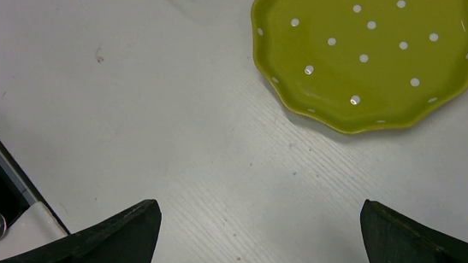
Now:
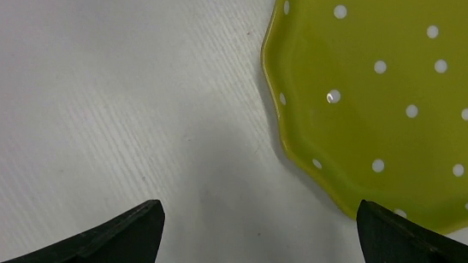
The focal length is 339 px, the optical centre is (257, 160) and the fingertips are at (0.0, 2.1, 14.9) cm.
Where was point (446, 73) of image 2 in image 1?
[376, 27]
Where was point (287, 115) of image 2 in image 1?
[282, 89]
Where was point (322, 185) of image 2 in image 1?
[322, 123]
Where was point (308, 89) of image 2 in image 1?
[291, 71]
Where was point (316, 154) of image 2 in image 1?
[310, 106]
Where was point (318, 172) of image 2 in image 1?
[315, 114]
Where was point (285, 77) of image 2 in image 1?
[272, 67]
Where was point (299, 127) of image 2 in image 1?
[293, 94]
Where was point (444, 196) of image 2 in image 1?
[410, 102]
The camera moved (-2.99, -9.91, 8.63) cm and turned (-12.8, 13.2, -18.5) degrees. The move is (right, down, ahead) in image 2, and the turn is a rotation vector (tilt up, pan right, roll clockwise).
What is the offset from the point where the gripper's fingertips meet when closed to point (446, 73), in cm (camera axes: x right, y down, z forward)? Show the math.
Match in image 1: (376, 27)
Lens distortion: small
Without the rotation = (376, 27) rotated by (12.8, -13.2, 18.5) degrees = (351, -20)
Shift in x = 351 − 446 = -95 px
Pixels from centre = 351 − 257 = 94 px
Depth = (focal length × move right − pixels from centre × move ahead) ÷ shift = (339 × (-2.99) − 94 × 8.63) ÷ (-95) = (-1013.61 − 811.22) ÷ (-95) = -1824.83 ÷ (-95) = 19.2 cm
Right of the camera = (x − centre x) × depth ÷ focal length = (446 − 257) × 19.2 ÷ 339 = 10.7 cm
Down from the camera = (y − centre y) × depth ÷ focal length = (73 − 160) × 19.2 ÷ 339 = -4.9 cm
From the fingertips = (right, down, depth) − fingertips = (10.7, -4.9, 19.2) − (0.0, 2.1, 14.9) = (10.7, -7.0, 4.3) cm
Would the fingertips close on that exact spot? no
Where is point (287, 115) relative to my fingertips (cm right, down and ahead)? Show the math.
Match in image 1: (282, 89)
Lens distortion: small
Without the rotation = (282, 89) rotated by (12.8, -13.2, 18.5) degrees = (239, 5)
Shift in y = 5 − 115 = -110 px
Pixels from centre = 5 − 160 = -155 px
Depth = (focal length × move down − pixels from centre × move ahead) ÷ shift = (339 × (-9.91) − (-155) × 8.63) ÷ (-110) = (-3359.49 − (-1337.65)) ÷ (-110) = -2021.84 ÷ (-110) = 18.4 cm
Right of the camera = (x − centre x) × depth ÷ focal length = (287 − 257) × 18.4 ÷ 339 = 1.6 cm
Down from the camera = (y − centre y) × depth ÷ focal length = (115 − 160) × 18.4 ÷ 339 = -2.4 cm
From the fingertips = (right, down, depth) − fingertips = (1.6, -2.4, 18.4) − (0.0, 2.1, 14.9) = (1.6, -4.5, 3.5) cm
Would the fingertips close on that exact spot? no
